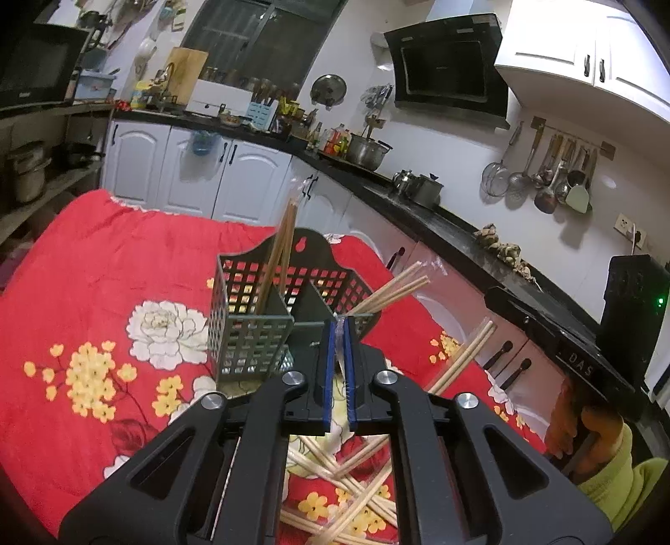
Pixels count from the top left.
range to the surface at (382, 53)	177.3 cm
range to the surface at (268, 122)	180.7 cm
range to the dark green slotted utensil basket located at (255, 331)	21.6 cm
range to the surface at (215, 302)	23.1 cm
range to the surface at (364, 51)	172.7 cm
range to the surface at (449, 353)	45.0 cm
depth to the surface at (521, 407)	36.1 cm
